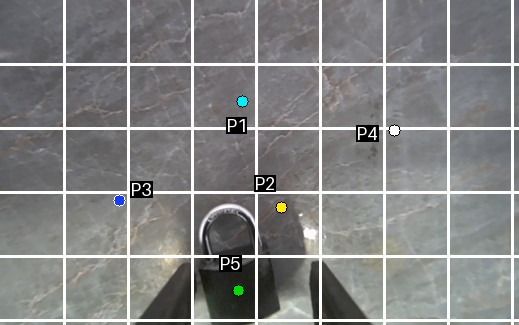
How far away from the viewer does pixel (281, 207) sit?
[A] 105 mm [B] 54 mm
[A] 105 mm
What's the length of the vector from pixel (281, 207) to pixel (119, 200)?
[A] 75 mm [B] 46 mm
[A] 75 mm
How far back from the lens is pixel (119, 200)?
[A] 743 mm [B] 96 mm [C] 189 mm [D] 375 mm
[B] 96 mm
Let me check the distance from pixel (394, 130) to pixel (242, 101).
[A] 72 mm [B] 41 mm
[A] 72 mm
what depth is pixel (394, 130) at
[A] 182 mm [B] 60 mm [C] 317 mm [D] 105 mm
[D] 105 mm
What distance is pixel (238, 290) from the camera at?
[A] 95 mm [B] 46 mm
[A] 95 mm
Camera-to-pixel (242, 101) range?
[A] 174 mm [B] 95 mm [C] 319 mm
[B] 95 mm
